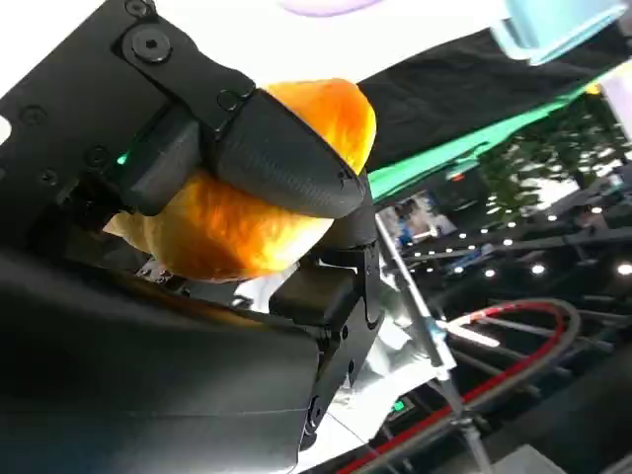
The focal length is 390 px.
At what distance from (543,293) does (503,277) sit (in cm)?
49.2

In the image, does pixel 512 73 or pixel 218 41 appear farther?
pixel 512 73

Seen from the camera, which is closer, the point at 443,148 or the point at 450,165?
the point at 443,148

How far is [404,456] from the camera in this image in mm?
3608

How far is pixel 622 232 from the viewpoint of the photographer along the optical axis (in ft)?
14.013

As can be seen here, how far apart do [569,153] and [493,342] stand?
2.310 metres

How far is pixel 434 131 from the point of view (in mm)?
819

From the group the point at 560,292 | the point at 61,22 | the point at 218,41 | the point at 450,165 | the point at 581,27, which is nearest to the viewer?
the point at 61,22

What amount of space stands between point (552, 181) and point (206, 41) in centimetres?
415.7

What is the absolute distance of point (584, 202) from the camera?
4354 mm

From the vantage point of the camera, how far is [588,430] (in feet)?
10.379

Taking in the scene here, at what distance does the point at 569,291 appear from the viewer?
4.584 meters

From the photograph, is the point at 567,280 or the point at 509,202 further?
the point at 567,280

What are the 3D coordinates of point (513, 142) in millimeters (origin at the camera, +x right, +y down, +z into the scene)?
(1888, -937, 3691)

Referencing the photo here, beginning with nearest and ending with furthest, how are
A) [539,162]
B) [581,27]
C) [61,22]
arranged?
[61,22]
[581,27]
[539,162]

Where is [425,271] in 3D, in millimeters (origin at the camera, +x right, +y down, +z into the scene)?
(1415, 403, 5036)

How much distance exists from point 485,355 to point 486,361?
0.072m

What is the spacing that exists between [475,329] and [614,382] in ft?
5.885

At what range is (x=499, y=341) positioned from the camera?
4.703 meters

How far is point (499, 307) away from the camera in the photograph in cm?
492.7

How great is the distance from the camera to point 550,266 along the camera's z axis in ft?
16.154

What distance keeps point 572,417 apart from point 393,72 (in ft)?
12.221

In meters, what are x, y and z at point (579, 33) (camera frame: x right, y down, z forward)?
(0.233, -0.184, 0.339)
